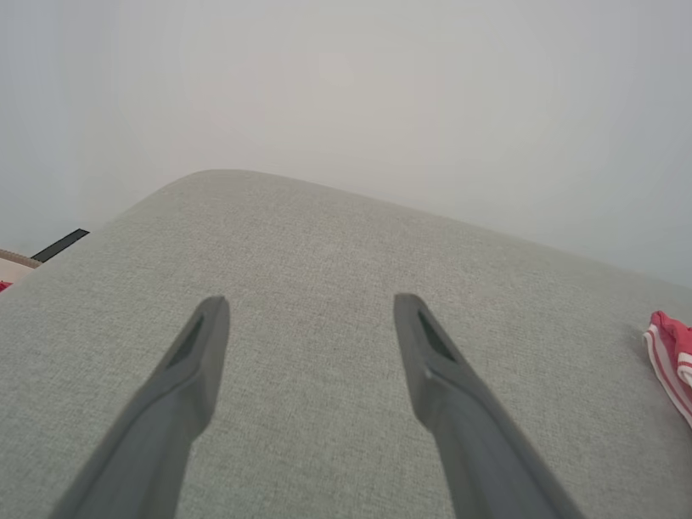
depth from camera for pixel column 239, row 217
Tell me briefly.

In this image, the depth of pixel column 239, row 217 is roughly 15.1 inches.

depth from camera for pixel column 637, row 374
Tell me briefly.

In this image, the depth of pixel column 637, row 374 is roughly 11.4 inches.

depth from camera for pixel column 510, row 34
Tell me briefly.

In this image, the depth of pixel column 510, row 34 is roughly 20.4 inches.

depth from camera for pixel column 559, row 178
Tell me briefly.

In this image, the depth of pixel column 559, row 178 is roughly 23.9 inches.

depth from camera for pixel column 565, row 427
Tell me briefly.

In this image, the depth of pixel column 565, row 427 is roughly 9.7 inches.

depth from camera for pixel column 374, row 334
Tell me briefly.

In this image, the depth of pixel column 374, row 334 is roughly 11.1 inches.

